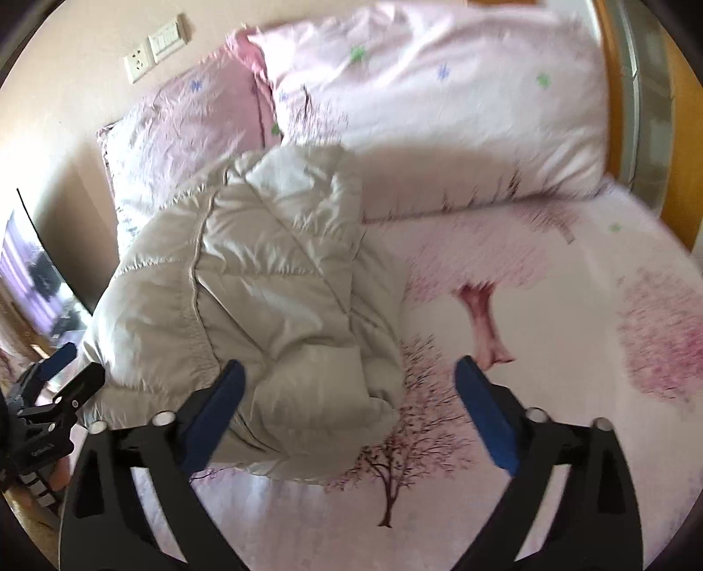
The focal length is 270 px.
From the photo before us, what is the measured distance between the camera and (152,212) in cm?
42.9

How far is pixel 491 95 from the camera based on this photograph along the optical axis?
24.6 centimetres

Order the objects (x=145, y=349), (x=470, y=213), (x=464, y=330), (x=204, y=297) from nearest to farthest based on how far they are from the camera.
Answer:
1. (x=145, y=349)
2. (x=204, y=297)
3. (x=464, y=330)
4. (x=470, y=213)

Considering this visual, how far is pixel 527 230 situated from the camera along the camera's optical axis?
30.8 cm

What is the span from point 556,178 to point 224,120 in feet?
1.773

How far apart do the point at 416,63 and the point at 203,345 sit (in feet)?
1.275

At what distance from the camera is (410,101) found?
29.1cm

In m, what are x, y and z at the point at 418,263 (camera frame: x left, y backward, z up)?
(-0.076, -0.295, 0.027)

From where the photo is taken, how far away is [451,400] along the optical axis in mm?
193

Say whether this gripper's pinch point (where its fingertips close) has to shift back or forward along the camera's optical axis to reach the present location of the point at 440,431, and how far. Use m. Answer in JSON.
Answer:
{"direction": "forward", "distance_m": 0.048}

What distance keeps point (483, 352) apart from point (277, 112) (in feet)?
1.461

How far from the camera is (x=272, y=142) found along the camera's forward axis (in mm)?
399

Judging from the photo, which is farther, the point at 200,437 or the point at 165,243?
the point at 165,243

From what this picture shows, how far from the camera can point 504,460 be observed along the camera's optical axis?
0.061m

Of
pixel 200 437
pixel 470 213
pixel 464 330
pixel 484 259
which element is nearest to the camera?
pixel 200 437

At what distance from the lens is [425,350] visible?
236mm

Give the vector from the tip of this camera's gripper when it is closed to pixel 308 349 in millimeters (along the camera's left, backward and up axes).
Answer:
(23, -9, 4)

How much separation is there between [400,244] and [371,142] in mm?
152

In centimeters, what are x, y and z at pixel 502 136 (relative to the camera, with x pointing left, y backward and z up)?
(-19.8, -27.3, 19.7)

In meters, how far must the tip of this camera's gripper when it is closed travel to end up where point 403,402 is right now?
0.103

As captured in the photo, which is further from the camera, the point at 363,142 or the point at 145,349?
the point at 363,142

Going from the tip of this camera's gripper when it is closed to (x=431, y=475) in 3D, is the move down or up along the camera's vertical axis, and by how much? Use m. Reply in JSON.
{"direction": "down", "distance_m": 0.097}

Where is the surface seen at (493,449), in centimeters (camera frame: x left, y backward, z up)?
(-4.7, -6.8, -5.3)

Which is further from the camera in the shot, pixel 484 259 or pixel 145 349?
pixel 484 259

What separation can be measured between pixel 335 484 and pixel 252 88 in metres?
0.544

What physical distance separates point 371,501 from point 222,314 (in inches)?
6.42

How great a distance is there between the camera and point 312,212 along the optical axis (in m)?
0.188
